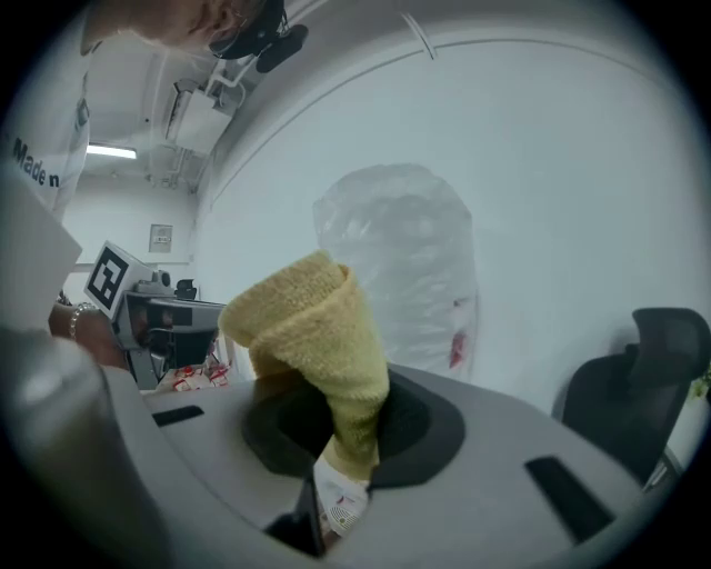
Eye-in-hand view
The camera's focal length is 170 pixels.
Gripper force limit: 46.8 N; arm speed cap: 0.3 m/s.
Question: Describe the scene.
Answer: A gripper holds a folded, fuzzy piece of fabric in a white-walled room. A person in a white top with printed lettering stands at the left, near a device with a black-and-white square marker. A clear plastic item is against the wall, and a black office chair is at the right.

Question: How far is the point at (501, 199) from where the picture was taken? In cm, please. Number only.
Answer: 30.7

Question: what depth is the point at (271, 138) at
In cm, please. Number only.
Answer: 84.1

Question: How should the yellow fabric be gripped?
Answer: Gently but firmly, keeping it from slipping.

Question: which is nearer, the yellow cloth at pixel (317, 333) or the point at (417, 168)
Answer: yellow cloth at pixel (317, 333)

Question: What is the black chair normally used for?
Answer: Sitting on, such as at a desk.

Question: Let me know the depth of the point at (283, 378). In cm, please. Number only.
Answer: 7.7

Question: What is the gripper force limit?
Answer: 46.8 N

